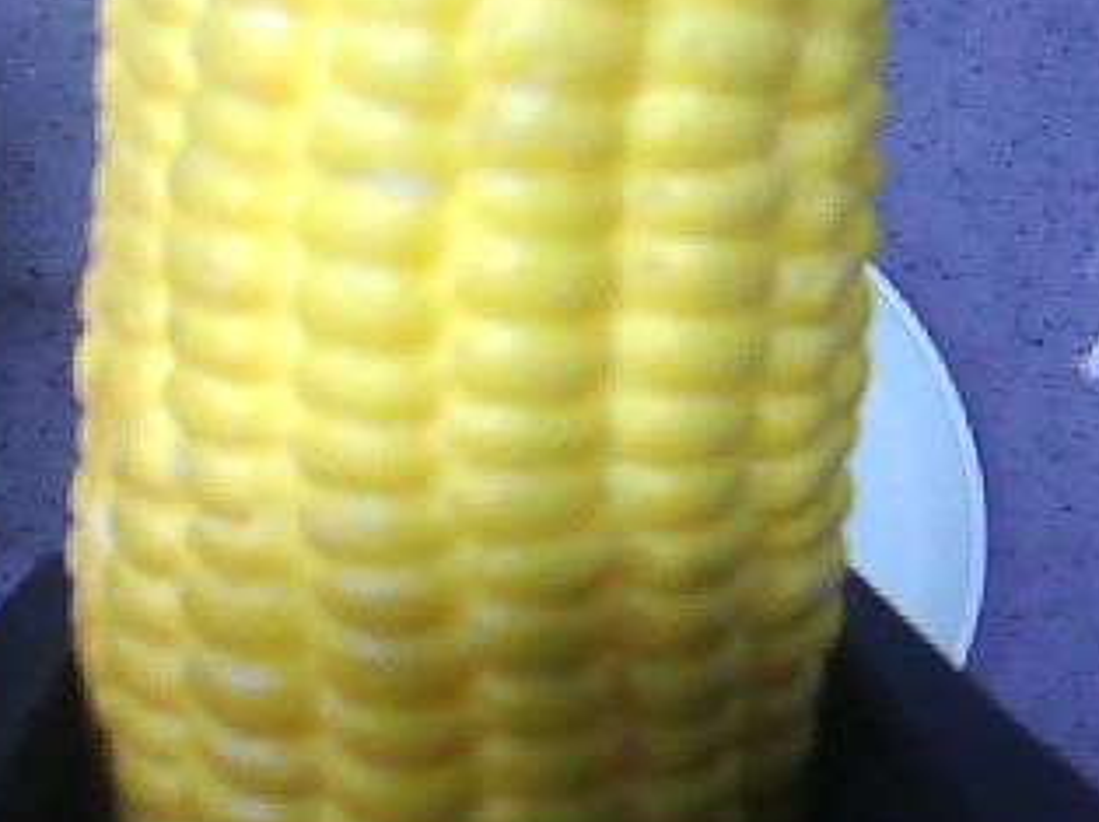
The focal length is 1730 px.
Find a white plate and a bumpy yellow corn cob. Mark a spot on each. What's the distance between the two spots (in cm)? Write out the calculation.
White plate: pixel (918, 473), depth ≈ 40.9 cm
Bumpy yellow corn cob: pixel (474, 299), depth ≈ 8.4 cm
Gap across the image ≈ 12.2 cm
Depth gap = 40.9 - 8.4 = 32.5 cm
Straight-line distance = √(gap across the image² + depth gap²) = √(12.2² + 32.5²) = 34.7 cm
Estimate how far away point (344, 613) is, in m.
0.087
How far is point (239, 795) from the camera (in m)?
0.090
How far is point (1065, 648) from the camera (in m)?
0.404
